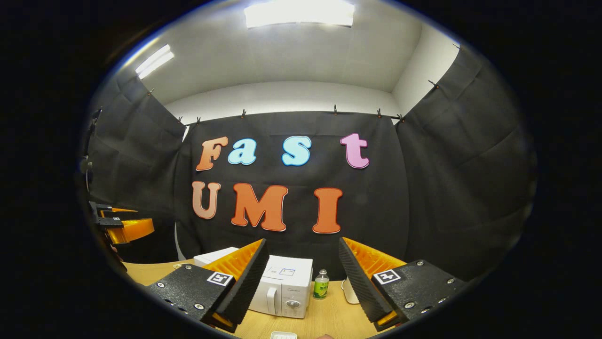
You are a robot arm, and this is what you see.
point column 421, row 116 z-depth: 74.0 centimeters
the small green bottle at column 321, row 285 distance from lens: 43.9 centimeters
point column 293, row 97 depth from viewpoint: 178.1 centimeters
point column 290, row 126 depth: 99.5 centimeters
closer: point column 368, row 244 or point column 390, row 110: Point column 368, row 244
